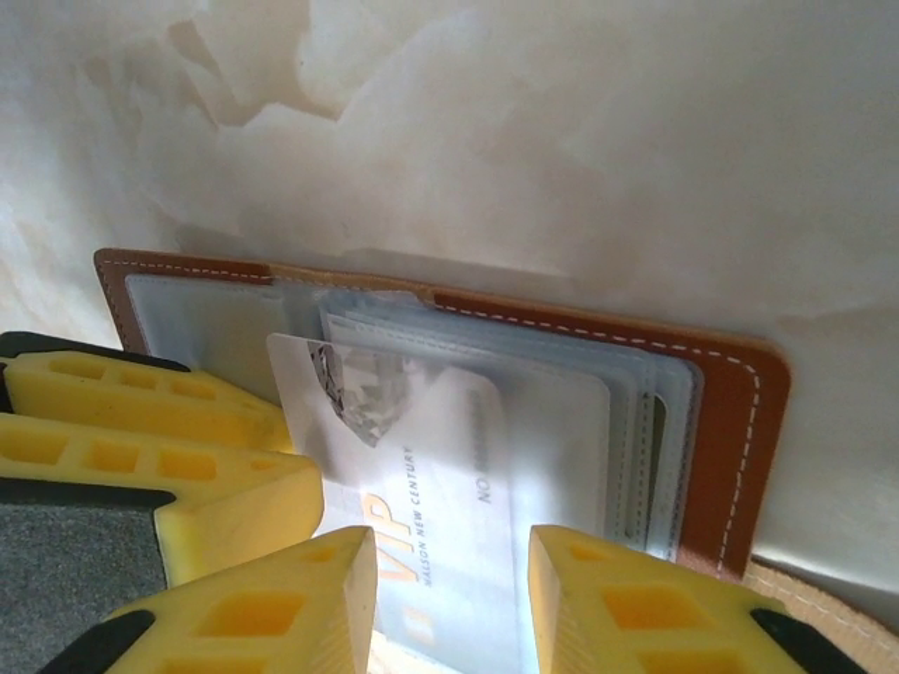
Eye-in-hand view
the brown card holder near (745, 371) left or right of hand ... right
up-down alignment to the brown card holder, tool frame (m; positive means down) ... -0.03
